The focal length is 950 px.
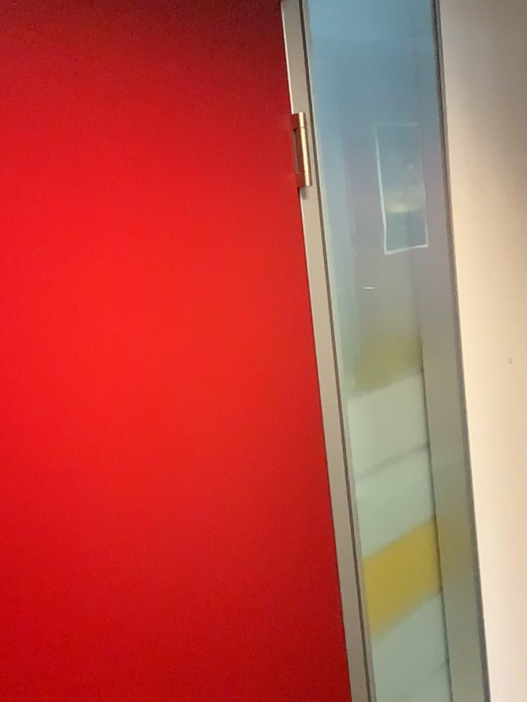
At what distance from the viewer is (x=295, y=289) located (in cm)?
162

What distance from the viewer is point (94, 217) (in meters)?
1.27

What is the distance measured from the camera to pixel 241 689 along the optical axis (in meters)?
1.52

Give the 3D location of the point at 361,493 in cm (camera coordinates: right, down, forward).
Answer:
(20, 30, 196)

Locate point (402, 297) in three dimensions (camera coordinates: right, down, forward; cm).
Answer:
(30, -11, 204)

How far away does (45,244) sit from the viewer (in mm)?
1214

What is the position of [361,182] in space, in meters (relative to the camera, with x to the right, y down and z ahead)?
(0.21, -0.36, 2.03)

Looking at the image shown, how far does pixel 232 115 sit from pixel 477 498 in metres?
1.11

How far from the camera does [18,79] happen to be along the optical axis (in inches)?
46.4

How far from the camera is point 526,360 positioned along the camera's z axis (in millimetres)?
2315

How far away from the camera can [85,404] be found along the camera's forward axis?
1.27m

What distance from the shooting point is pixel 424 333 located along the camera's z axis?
6.68ft

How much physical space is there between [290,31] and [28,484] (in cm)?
87

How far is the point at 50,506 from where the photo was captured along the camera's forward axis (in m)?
1.23

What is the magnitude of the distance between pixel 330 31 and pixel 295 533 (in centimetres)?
97

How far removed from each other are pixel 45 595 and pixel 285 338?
603 millimetres

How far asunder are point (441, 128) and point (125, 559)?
1.17 metres

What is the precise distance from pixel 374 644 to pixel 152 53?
1.30 m
